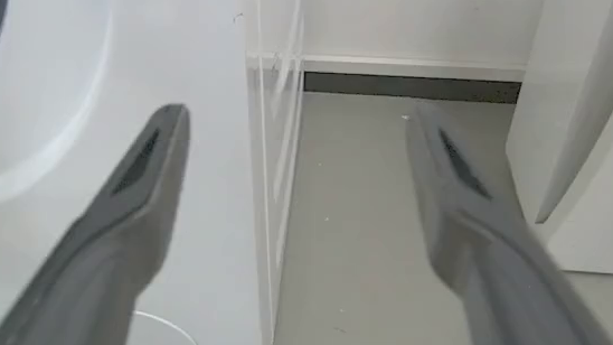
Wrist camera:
- Along the viewing direction, how far away is point 562,324? Report lengths in metres.
- 0.072m
- Estimate depth: point 346,196. Report lengths in metres.
- 0.767m
- Give me the range from the camera to point 142,211. Report lengths in metres.
- 0.086m
- point 330,101 further from lens than point 241,218
- Yes
- At what distance from the camera does point 95,14 appear? Report lengths in metres.
- 0.300m
- I'd like to know the distance between point 241,218 and point 346,196. Report lengths in metres.
- 0.397m
- What's the depth to point 218,28? Report lengths in metres.
- 0.278m
